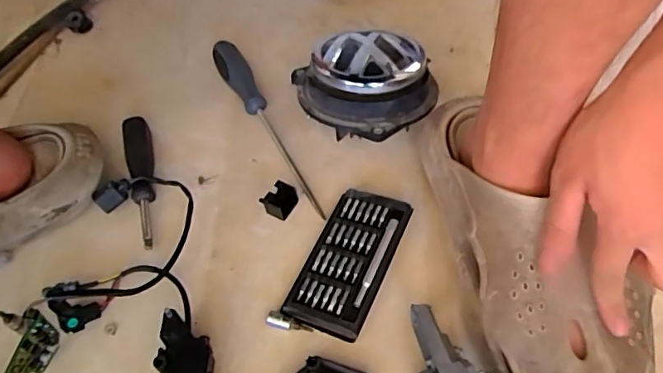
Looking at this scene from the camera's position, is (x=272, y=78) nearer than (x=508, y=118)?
No

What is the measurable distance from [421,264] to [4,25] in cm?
59.3

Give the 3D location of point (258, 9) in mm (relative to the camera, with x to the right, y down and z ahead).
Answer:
(-88, -217, 643)

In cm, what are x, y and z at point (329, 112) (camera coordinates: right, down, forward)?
(-0.1, -6.7, 47.1)

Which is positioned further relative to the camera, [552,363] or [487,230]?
[487,230]

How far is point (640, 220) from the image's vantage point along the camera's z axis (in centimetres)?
27.8

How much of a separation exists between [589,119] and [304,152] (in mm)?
274

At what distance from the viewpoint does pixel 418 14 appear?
62.9 cm

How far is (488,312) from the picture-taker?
341 millimetres

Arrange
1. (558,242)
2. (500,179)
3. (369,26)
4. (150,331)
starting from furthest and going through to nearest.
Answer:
(369,26) > (150,331) > (500,179) > (558,242)

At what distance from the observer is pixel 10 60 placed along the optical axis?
24.42 inches

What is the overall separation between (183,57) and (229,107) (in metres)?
0.104

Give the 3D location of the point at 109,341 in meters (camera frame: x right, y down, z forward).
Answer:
(-0.175, 0.123, 0.408)

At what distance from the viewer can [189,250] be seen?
1.454 feet

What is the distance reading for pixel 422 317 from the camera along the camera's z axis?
363 mm

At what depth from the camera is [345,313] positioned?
384 mm

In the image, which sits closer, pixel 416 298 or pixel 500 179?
pixel 500 179

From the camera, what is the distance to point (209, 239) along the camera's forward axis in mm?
455

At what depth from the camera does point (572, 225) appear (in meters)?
0.304

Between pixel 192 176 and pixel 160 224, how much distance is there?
0.194 feet

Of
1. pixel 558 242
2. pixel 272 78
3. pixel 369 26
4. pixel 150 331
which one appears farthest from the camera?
pixel 369 26

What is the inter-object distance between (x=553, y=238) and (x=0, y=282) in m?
0.444

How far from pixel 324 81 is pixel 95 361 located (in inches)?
11.93
